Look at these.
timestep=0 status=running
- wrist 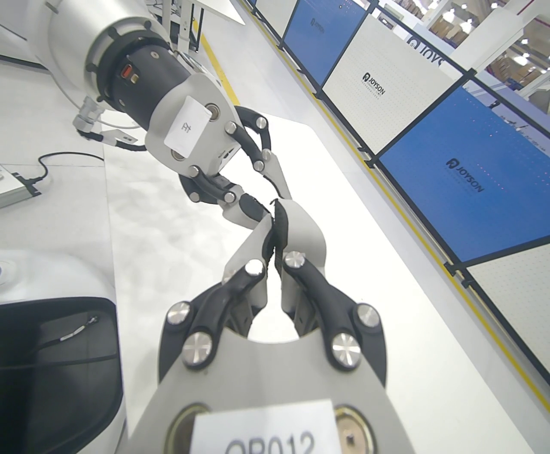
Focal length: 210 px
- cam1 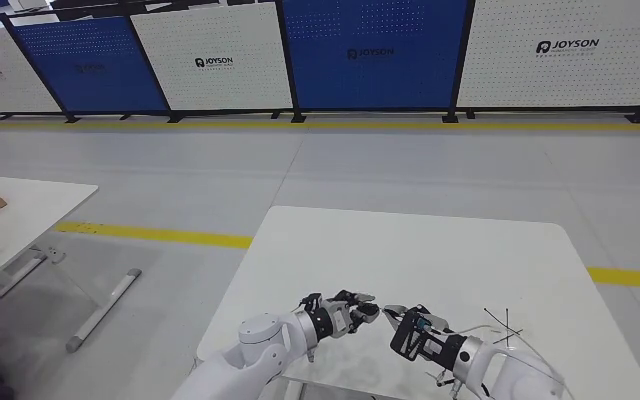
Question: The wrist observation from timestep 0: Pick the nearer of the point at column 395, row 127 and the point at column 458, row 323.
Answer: Looks like the point at column 458, row 323.

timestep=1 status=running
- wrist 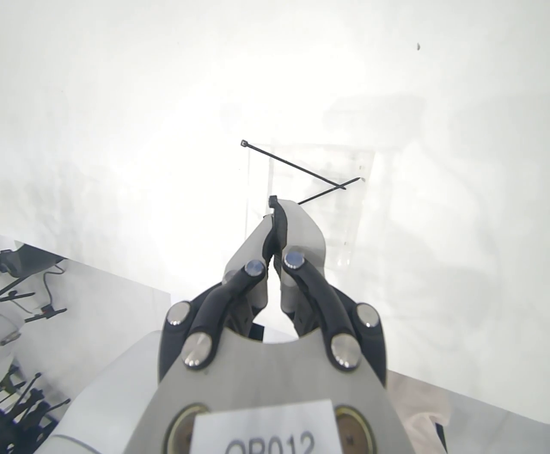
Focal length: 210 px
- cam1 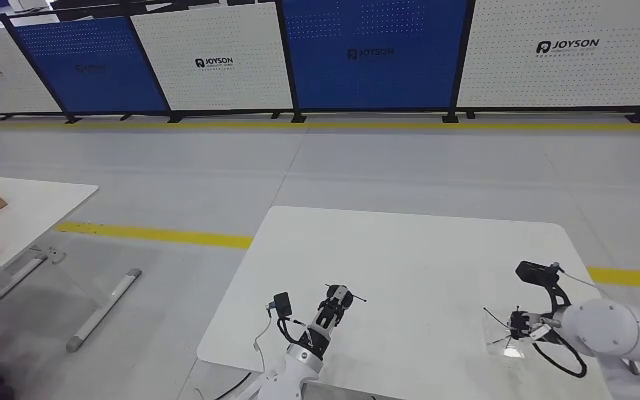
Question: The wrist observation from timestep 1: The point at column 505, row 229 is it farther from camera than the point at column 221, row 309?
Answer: Yes

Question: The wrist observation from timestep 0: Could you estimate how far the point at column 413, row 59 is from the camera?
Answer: I'd estimate 2.0 m.

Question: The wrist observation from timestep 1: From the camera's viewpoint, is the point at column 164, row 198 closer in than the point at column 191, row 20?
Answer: No

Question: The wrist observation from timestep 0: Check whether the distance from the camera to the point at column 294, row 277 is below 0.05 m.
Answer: No

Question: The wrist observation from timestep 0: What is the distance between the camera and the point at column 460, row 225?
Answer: 1.9 m, roughly.

